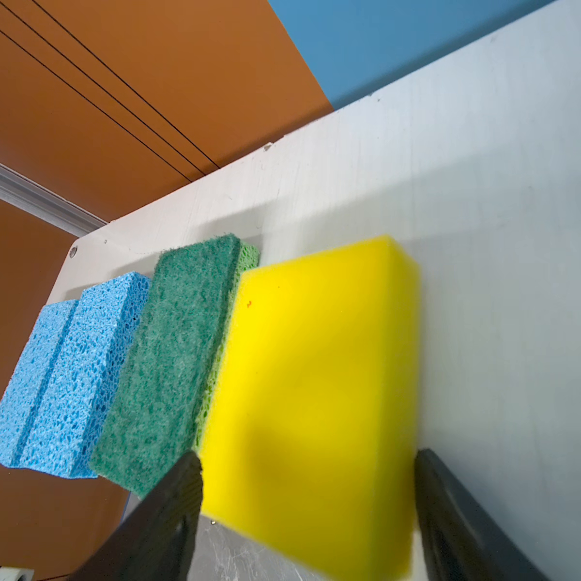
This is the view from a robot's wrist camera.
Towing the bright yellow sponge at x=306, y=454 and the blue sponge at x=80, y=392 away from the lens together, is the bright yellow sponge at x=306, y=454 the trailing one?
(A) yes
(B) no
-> (A)
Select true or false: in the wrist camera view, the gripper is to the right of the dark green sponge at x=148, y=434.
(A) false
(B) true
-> (B)
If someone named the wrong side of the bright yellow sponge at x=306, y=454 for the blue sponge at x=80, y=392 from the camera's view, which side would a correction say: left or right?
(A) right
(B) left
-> (B)
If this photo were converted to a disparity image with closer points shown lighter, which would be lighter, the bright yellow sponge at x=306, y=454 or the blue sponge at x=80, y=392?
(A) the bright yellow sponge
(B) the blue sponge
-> (A)
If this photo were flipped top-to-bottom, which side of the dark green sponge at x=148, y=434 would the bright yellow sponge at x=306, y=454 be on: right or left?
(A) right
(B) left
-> (A)
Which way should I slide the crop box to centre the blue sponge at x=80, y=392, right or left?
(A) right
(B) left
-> (B)
